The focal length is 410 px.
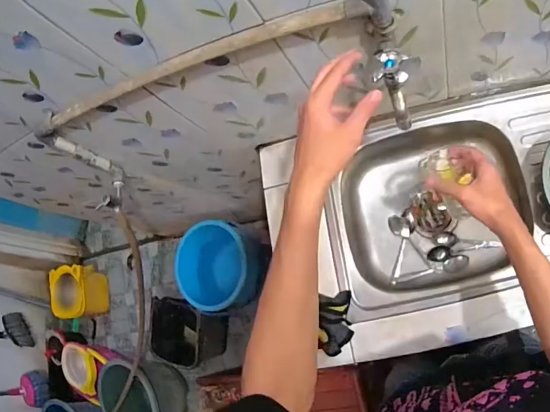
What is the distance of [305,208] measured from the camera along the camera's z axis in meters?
0.434

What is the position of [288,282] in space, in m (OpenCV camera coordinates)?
(0.012, 0.078, 0.419)

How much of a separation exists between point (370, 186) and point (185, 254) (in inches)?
30.91

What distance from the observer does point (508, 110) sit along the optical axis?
757 mm

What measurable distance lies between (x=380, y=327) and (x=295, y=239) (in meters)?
0.421

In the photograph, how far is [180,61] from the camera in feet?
1.929

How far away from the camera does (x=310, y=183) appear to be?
0.438 metres

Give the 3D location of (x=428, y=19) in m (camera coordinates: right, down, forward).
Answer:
(0.212, -0.279, 0.535)

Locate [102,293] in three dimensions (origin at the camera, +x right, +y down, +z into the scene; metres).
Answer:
(-0.915, 0.432, 1.966)

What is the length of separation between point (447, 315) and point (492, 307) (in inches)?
3.47

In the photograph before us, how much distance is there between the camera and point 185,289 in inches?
56.73

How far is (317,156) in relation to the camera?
0.436 metres

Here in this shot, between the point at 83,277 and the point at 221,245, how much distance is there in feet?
2.812

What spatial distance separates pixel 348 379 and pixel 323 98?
2.077ft

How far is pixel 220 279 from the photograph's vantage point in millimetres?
1405

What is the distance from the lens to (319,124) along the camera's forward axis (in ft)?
1.445

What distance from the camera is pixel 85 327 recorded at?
203.4 cm
